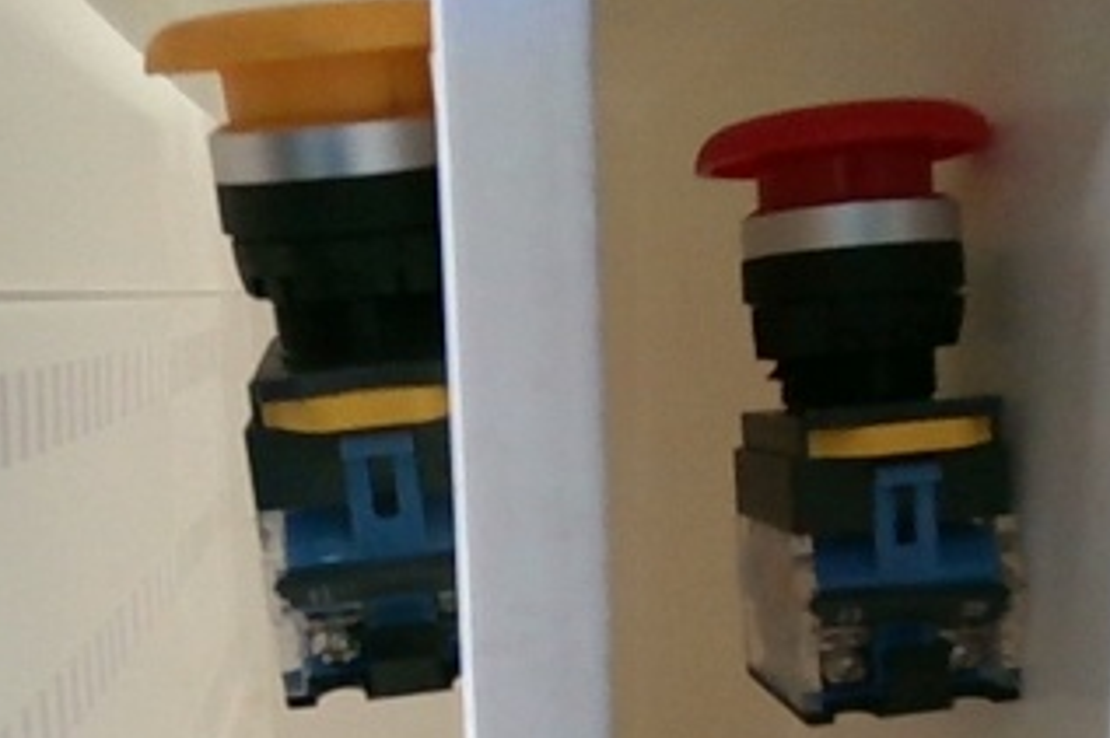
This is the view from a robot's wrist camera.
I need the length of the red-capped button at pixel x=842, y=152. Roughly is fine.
4 centimeters.
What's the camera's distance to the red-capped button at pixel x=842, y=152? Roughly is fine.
17 centimeters.
